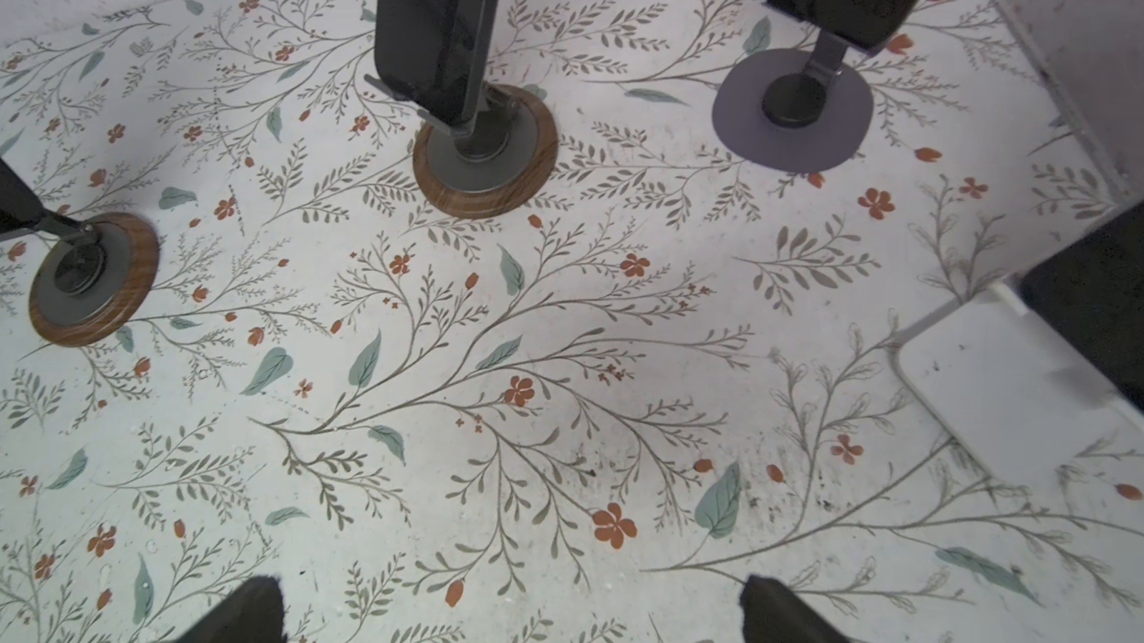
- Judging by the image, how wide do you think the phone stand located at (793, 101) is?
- Approx. 8.6 cm.
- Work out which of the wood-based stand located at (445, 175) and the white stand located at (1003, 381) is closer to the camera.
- The white stand.
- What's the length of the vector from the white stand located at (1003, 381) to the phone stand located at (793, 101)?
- Approx. 16.5 cm.
